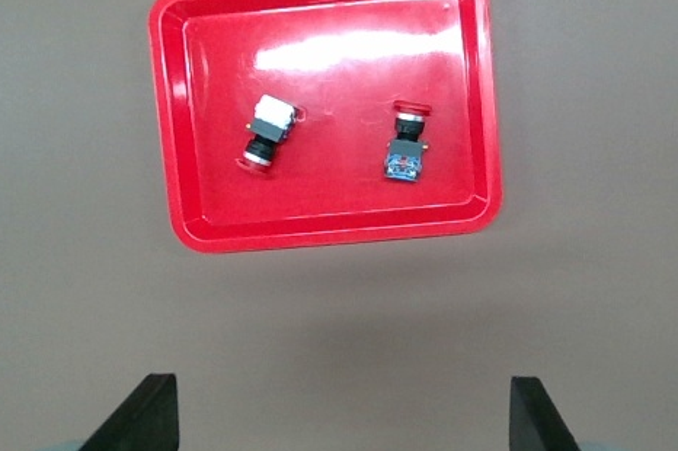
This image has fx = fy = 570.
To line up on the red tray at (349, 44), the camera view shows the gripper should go up.
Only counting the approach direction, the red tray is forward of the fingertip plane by 42 centimeters.
